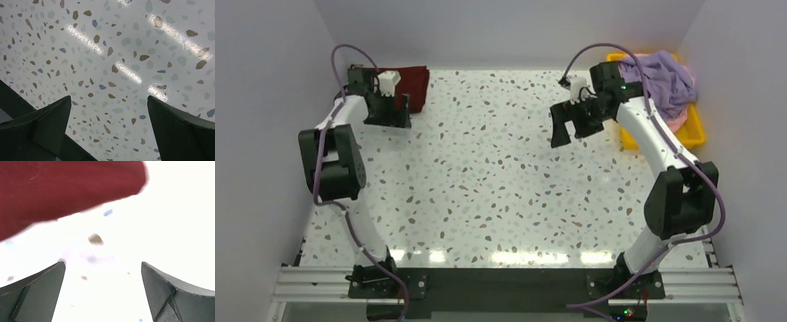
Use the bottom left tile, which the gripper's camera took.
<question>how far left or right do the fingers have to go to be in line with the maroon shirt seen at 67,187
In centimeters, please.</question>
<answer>Best guess: 4.3cm to the left.</answer>
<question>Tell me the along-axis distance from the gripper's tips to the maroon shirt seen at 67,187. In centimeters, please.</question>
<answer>7.4cm more.</answer>
